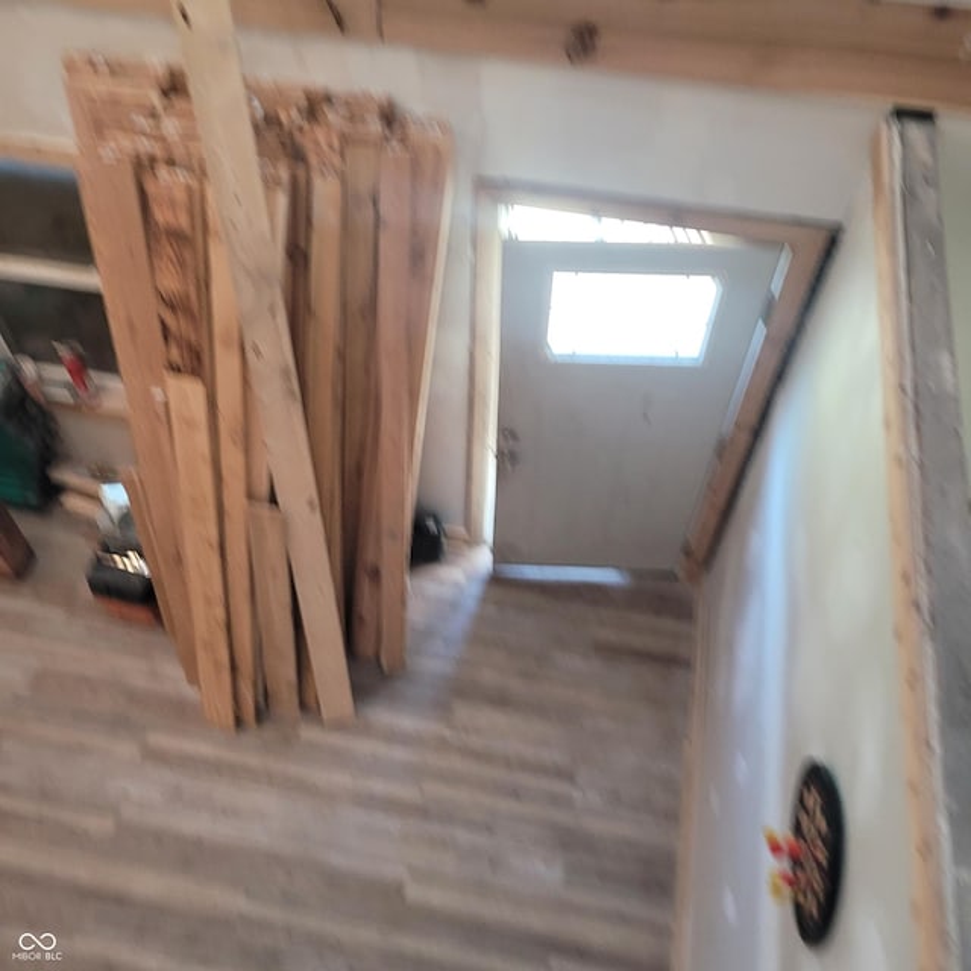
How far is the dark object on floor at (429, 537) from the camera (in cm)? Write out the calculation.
Endpoints: (422, 505), (420, 567)
Actual size: about 21.0 cm
Apparent size = sqrt((422 - 420)^2 + (567 - 505)^2) = 62 px
Focal length: about 880 px
Depth = focal length * actual size / apparent size = 880 * 21.0 / 62 = 298.1 cm
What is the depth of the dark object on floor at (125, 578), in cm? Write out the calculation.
Endpoints: (85, 575), (150, 575)
Actual size: about 20.1 cm
Apparent size = 150 - 85 = 65 px
Depth = focal length * actual size / apparent size = 880 * 20.1 / 65 = 272.1 cm
